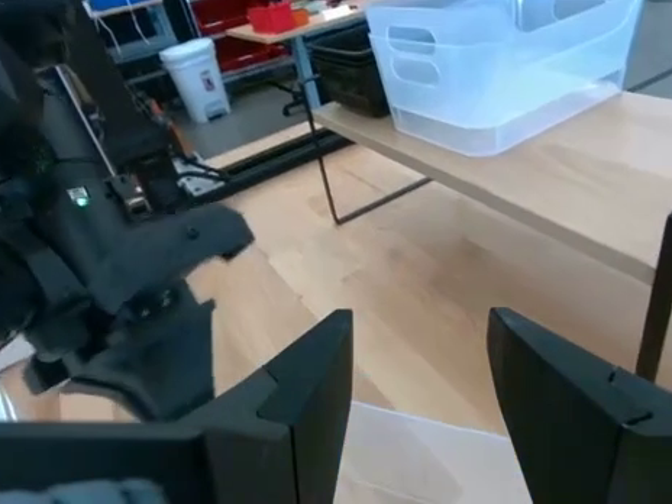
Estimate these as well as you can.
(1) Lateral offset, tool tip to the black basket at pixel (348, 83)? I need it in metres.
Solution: 0.036 m left
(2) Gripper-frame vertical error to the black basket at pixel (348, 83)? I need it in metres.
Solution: 0.044 m up
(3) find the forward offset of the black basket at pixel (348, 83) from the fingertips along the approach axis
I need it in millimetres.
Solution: approximately 373 mm
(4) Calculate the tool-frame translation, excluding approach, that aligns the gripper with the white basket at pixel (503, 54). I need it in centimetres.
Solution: 7.1 cm right, then 6.6 cm up
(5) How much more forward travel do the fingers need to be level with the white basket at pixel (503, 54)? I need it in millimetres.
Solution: approximately 227 mm
